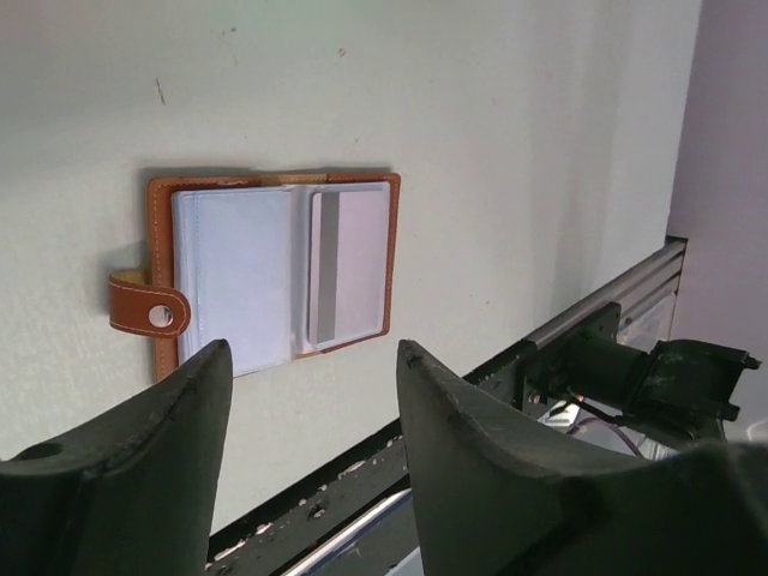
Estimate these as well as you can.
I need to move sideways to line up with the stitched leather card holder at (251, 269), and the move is 1.3 in left.
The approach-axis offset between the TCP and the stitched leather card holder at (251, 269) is 3.7 in.
